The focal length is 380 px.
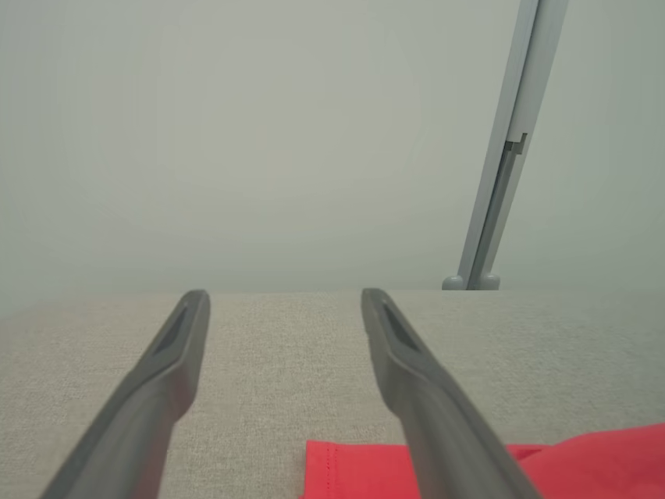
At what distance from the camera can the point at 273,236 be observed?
657mm

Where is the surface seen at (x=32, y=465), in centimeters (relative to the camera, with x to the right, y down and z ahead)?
(-17.7, 12.8, 19.5)

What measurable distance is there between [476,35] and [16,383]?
705 millimetres

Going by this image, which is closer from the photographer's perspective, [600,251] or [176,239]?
[176,239]

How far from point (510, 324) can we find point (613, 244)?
1.850 feet

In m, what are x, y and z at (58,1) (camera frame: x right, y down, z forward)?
(-0.360, -0.330, 0.471)

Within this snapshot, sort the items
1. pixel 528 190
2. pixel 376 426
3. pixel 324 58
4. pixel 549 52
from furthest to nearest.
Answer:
pixel 528 190 → pixel 549 52 → pixel 324 58 → pixel 376 426

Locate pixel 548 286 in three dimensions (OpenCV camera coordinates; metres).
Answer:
(0.429, 0.075, 0.796)

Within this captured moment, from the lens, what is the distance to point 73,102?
51.9 cm

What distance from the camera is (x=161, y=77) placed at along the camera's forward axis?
1.747 ft

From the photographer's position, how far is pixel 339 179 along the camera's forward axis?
0.641 meters

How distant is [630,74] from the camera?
0.656m

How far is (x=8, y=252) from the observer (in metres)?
0.577

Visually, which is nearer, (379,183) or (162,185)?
(162,185)

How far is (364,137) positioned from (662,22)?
49.2 cm

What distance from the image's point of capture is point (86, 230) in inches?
23.24

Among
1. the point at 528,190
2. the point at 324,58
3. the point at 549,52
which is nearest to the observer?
the point at 324,58

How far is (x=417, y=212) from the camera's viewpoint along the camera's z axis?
2.268 feet

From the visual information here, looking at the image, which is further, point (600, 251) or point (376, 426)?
point (600, 251)

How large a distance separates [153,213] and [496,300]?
0.515 meters

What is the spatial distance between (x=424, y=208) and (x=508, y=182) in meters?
0.155

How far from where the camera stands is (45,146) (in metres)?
0.531
